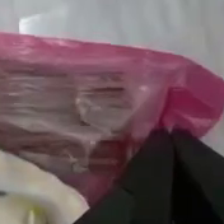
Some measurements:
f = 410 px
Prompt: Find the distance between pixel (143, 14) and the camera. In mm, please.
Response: 126

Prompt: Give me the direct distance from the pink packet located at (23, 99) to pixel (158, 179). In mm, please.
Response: 54

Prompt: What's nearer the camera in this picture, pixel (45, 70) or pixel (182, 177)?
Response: pixel (182, 177)

